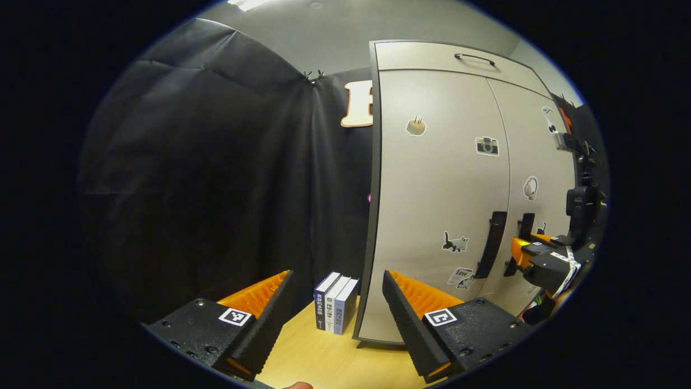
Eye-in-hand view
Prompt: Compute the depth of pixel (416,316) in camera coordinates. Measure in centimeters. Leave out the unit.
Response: 6.8

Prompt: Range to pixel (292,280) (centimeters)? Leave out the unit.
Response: 12.8

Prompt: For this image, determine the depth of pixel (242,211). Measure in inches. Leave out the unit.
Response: 19.1

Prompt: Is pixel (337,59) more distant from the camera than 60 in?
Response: nope

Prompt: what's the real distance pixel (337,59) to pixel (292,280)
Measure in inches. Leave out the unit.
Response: 49.6

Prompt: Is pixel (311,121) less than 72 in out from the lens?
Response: yep

